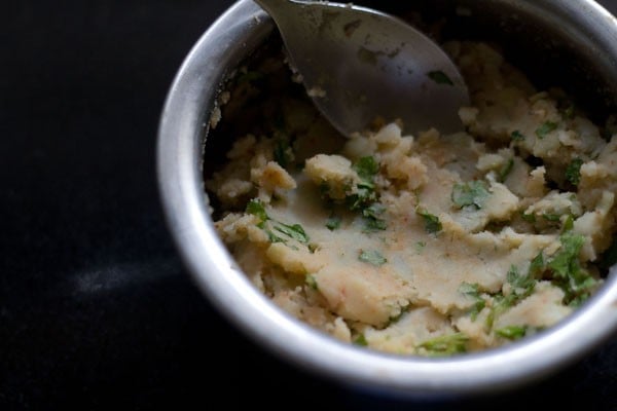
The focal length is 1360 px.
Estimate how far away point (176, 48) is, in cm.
52.4
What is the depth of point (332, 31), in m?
0.432
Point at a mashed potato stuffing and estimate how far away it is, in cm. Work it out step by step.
Pixel: (428, 218)
Edge pixels: (221, 236), (613, 199)
Apparent size = √((613 - 221)² + (236 - 199)²) = 394 px
Real size ≈ 12.0 cm
Depth = focal length × real size / apparent size = 1360 × 12.0 / 394 = 41.4 cm
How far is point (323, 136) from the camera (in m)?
0.444
